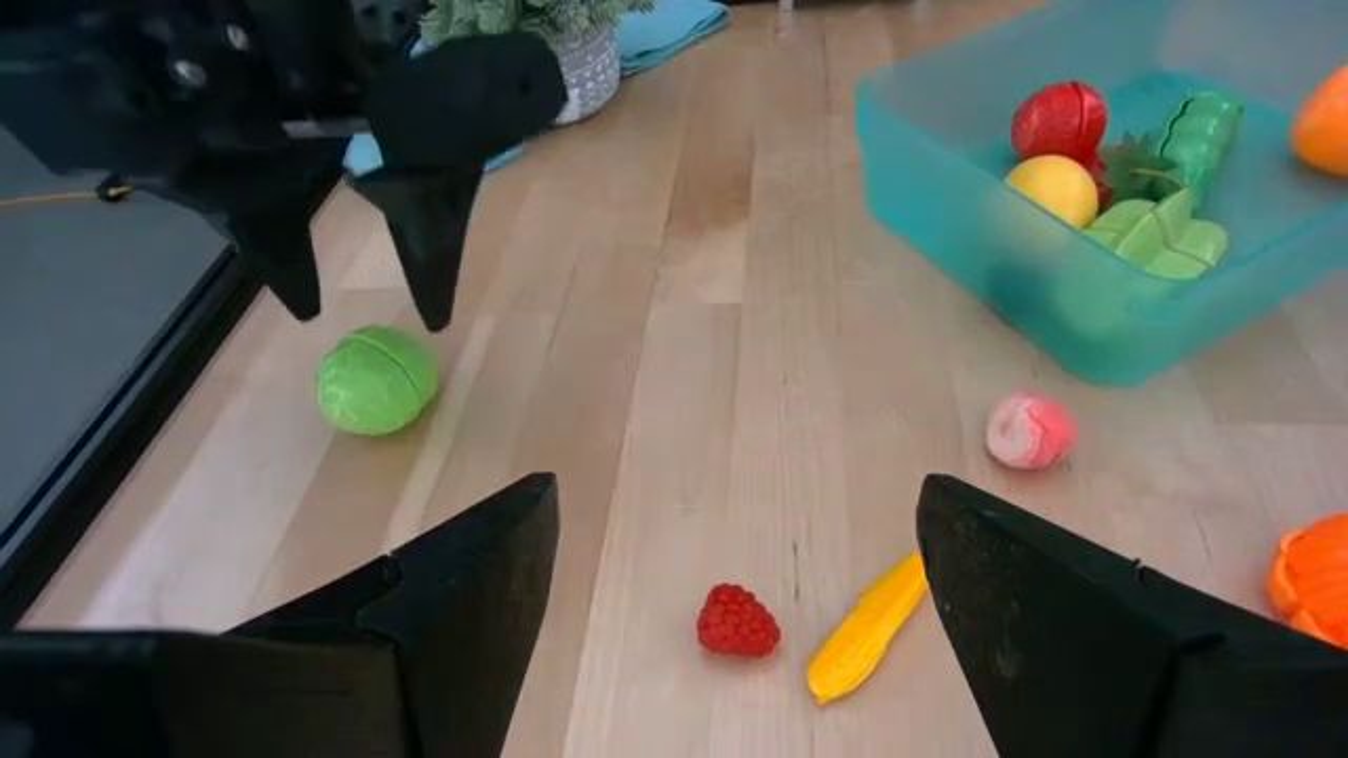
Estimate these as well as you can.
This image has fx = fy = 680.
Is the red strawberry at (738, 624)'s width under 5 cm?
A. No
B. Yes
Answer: B
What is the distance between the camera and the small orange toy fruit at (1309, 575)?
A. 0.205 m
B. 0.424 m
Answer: A
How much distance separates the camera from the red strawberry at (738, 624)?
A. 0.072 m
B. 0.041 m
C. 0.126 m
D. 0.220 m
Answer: D
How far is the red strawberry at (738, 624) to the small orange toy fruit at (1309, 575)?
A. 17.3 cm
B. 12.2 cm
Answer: A
